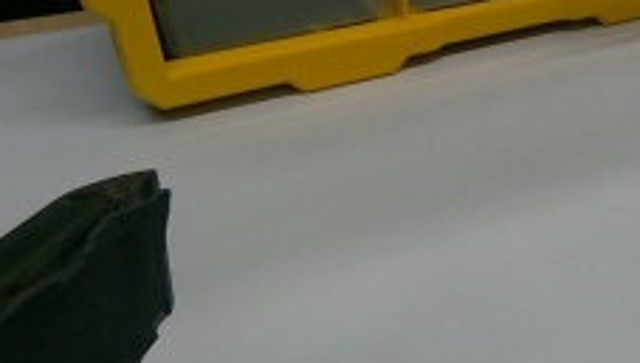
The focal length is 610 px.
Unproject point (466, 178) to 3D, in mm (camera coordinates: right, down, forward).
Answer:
(59, -1, 242)

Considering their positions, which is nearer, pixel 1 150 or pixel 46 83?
pixel 1 150

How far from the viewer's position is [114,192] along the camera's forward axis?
8.8 cm

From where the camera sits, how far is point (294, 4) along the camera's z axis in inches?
11.80

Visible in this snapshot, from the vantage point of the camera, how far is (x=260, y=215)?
9.29 inches

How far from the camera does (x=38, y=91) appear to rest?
0.337 metres

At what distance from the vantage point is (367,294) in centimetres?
19.7

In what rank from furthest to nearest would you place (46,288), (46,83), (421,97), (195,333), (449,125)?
(46,83)
(421,97)
(449,125)
(195,333)
(46,288)

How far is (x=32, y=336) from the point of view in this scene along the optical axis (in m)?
0.068

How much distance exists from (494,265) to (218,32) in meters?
0.173

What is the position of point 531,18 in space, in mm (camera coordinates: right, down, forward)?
(121, -93, 334)

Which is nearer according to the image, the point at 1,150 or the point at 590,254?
the point at 590,254

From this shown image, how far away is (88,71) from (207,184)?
13.9 centimetres

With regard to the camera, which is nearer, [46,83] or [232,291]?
[232,291]

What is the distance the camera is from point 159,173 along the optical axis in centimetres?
26.5

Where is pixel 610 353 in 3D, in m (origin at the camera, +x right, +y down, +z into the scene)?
(0.084, 0.050, 0.167)

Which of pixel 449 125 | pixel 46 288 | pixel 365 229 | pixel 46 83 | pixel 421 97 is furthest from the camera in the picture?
pixel 46 83

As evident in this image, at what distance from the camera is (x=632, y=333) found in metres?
0.171

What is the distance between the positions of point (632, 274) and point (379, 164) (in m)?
0.108

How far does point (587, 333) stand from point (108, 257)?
0.145 meters

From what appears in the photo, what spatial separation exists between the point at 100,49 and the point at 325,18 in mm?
145

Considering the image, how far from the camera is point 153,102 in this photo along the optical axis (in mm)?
292

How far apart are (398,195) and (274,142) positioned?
0.068 metres
